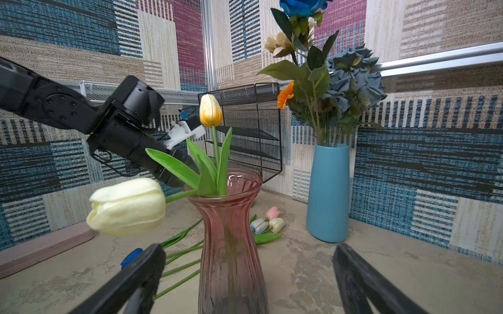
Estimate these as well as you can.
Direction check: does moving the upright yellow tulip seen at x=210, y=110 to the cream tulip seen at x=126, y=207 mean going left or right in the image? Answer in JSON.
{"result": "left"}
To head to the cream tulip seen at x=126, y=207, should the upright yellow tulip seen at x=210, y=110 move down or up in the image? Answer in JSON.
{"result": "down"}
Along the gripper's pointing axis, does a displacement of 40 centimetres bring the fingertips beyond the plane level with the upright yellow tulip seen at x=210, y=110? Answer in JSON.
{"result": true}
